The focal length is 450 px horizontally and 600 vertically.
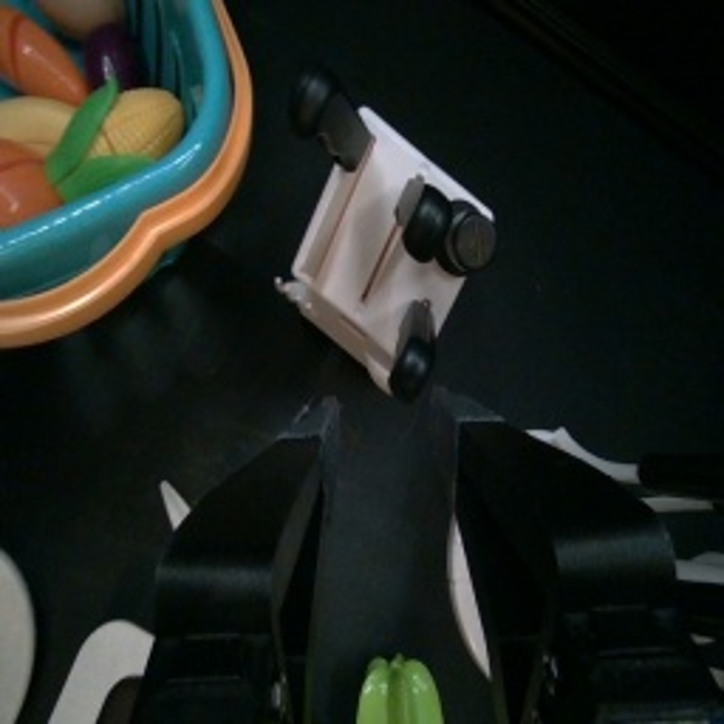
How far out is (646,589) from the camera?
71mm

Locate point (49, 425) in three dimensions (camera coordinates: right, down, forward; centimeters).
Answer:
(-18.9, 2.8, 26.7)

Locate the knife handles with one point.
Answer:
[445,236]

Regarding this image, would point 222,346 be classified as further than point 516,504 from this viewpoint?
Yes

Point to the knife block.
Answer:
[386, 247]

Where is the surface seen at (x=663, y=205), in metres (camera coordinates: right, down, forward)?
(0.251, -0.099, 0.366)

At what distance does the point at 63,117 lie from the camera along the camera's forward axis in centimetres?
24.8

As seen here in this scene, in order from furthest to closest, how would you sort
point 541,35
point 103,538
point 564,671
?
point 541,35
point 103,538
point 564,671

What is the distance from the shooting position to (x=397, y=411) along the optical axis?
0.30 metres

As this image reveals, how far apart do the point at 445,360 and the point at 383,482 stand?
77mm

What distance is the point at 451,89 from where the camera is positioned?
13.92 inches

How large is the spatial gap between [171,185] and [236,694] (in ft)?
0.56

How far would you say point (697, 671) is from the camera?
2.58 inches

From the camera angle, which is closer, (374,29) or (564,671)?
(564,671)

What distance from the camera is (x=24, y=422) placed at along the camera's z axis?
10.46 inches

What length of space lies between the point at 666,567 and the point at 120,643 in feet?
0.89

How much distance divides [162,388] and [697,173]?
446 mm

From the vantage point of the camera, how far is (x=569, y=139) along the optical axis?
1.192 feet

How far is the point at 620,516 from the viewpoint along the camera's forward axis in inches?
2.97
